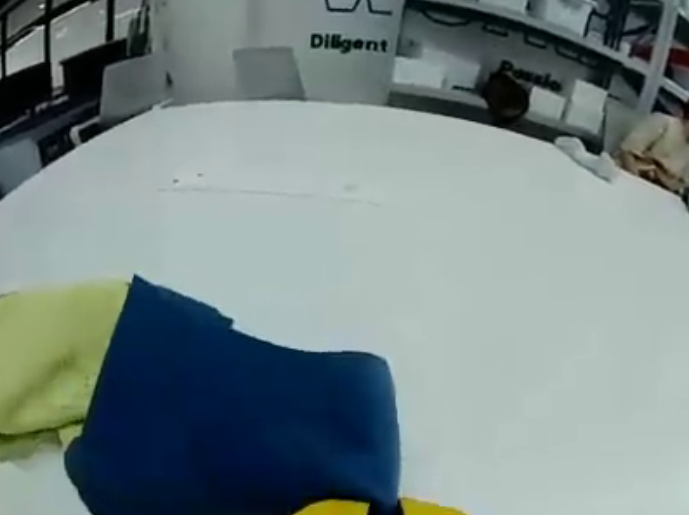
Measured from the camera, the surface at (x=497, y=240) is 0.358 metres away.
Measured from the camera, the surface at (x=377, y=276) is 0.290 metres away.
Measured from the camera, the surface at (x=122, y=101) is 1.788 metres away.
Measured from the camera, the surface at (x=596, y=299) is 0.289 metres away.
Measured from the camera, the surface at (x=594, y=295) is 0.294 metres away.
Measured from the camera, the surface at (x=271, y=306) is 0.255 metres away.
